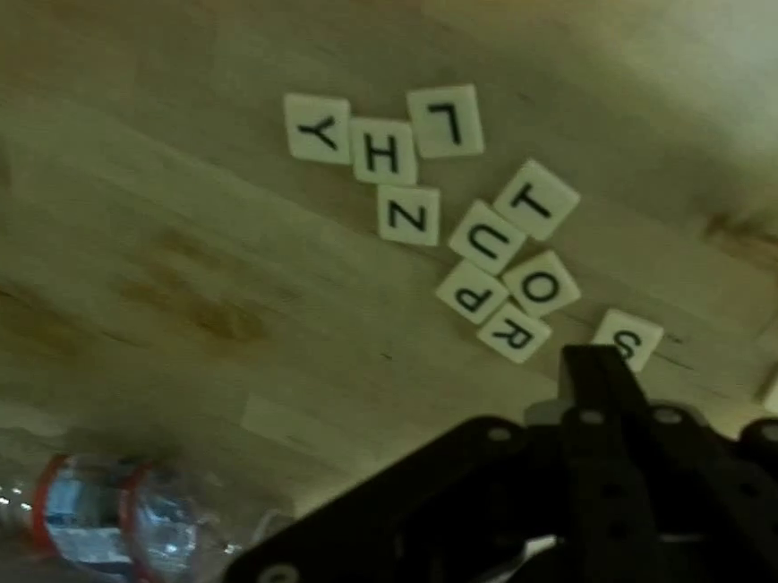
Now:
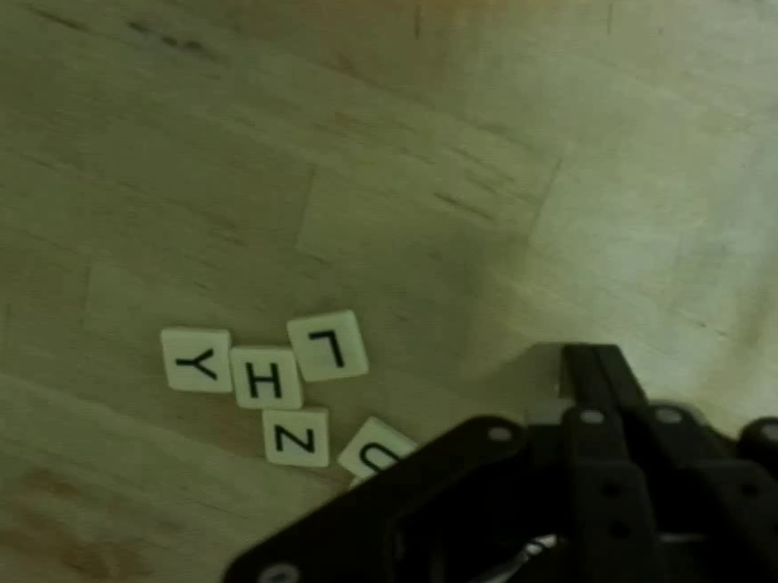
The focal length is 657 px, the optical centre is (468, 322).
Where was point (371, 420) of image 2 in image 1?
[480, 202]
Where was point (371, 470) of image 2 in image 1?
[481, 254]
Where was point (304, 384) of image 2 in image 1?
[420, 160]
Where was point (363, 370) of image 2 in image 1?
[479, 149]
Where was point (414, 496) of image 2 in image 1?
on the gripper
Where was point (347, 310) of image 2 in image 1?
[468, 84]
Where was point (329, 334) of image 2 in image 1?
[449, 108]
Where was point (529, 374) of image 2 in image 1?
[648, 164]
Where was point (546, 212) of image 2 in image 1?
out of view
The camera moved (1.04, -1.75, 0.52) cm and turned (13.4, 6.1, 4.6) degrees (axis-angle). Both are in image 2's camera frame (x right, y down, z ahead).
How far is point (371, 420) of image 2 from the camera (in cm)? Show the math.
Match in image 1: (480, 202)
Lens distortion: small
With the camera's turn undone = (480, 202) rotated by (-13.4, -6.1, -4.6) degrees = (407, 359)
Disparity in y = 359 - 420 = -61 px
Pixels from centre = 359 - 322 = 37 px
Depth = (focal length * move down - pixels from centre * move ahead) / disparity = (657 * (-1.75) - 37 * 0.52) / (-61) = (-1149.75 - 19.24) / (-61) = -1168.99 / (-61) = 19.2 cm
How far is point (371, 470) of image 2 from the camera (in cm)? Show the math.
Match in image 1: (481, 254)
Lens distortion: small
With the camera's turn undone = (481, 254) rotated by (-13.4, -6.1, -4.6) degrees = (411, 410)
Disparity in y = 410 - 470 = -60 px
Pixels from centre = 410 - 322 = 88 px
Depth = (focal length * move down - pixels from centre * move ahead) / disparity = (657 * (-1.75) - 88 * 0.52) / (-60) = (-1149.75 - 45.76) / (-60) = -1195.51 / (-60) = 19.9 cm
